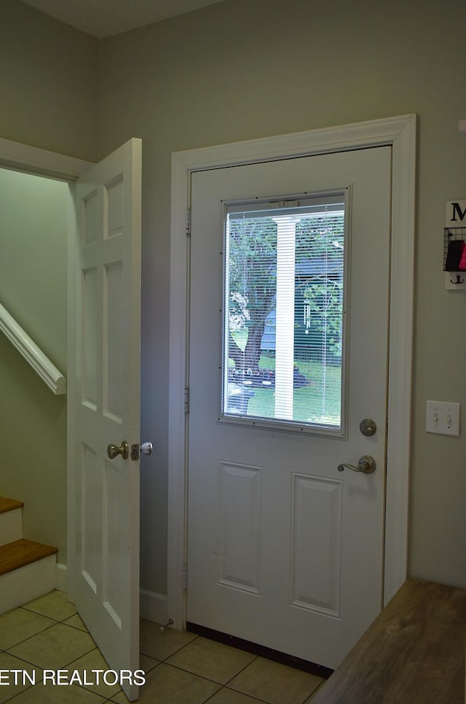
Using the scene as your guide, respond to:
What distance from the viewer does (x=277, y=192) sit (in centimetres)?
239

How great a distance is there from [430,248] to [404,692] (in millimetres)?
1336

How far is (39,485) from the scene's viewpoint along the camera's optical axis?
3.16 m

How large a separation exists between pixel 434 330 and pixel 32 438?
210cm

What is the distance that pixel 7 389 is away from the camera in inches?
130

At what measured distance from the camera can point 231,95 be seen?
2.51 m

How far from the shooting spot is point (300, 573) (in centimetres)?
240

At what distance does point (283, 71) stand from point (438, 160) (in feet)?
2.39

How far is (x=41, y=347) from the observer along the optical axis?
10.2ft

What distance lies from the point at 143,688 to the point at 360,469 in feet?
3.72

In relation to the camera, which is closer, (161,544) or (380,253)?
(380,253)

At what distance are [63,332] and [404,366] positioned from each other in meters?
1.68

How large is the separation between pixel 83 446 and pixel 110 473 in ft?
1.34

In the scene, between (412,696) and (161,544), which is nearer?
(412,696)

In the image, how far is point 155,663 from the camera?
244cm

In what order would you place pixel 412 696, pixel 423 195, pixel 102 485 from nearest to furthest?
pixel 412 696, pixel 423 195, pixel 102 485

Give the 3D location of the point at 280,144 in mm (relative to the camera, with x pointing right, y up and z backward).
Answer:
(180, 796, -2371)

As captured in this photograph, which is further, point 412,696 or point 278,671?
point 278,671

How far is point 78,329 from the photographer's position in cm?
277

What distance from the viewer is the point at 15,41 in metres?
2.50

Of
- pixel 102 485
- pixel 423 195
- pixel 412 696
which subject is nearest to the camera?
pixel 412 696

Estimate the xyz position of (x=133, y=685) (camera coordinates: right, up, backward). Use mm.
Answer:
(-351, -1182, -2195)

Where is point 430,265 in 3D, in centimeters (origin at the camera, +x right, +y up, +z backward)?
(66, 29, -208)
